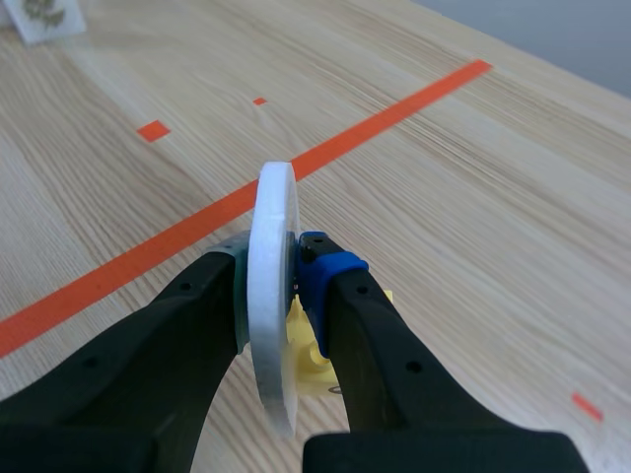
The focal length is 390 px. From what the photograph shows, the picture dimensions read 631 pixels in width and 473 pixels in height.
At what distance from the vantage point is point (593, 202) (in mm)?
288

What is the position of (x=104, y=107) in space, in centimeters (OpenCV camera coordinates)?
(-17.5, -10.2, 30.7)

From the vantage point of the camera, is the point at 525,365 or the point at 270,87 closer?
the point at 525,365

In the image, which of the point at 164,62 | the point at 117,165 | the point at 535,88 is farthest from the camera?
the point at 535,88

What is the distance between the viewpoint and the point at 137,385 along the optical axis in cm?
6.4

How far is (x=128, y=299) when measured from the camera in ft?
0.685

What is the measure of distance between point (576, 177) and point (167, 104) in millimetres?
337

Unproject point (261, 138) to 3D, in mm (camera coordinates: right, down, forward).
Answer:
(-47, -75, 300)

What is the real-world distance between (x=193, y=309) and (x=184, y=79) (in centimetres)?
31.7

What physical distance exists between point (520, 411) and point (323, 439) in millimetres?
183

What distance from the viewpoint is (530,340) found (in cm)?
21.4

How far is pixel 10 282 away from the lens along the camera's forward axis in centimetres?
20.8

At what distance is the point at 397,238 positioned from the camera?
0.823 ft

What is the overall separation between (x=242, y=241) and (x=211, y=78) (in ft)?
0.929

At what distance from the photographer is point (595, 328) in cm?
22.2

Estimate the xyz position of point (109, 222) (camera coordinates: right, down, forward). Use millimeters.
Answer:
(-132, -8, 239)

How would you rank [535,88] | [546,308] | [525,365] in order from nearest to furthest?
1. [525,365]
2. [546,308]
3. [535,88]

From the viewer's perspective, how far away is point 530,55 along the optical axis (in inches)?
16.88

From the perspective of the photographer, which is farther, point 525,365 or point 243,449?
point 525,365

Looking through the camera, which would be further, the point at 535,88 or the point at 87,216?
the point at 535,88

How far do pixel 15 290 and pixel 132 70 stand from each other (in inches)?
8.84

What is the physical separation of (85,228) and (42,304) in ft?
0.173

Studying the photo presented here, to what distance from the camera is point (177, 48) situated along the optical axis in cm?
37.3
